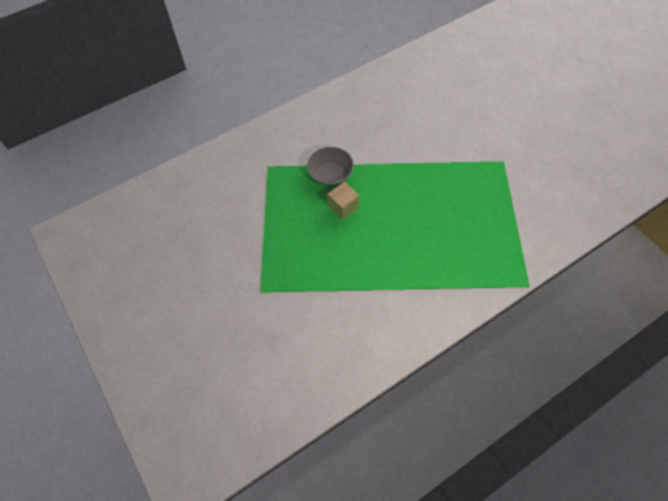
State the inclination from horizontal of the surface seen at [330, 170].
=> approx. 1°
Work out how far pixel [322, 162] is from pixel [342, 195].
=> approx. 5 inches
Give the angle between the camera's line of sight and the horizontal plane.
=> approx. 61°
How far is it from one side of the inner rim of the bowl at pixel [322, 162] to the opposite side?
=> approx. 4 inches
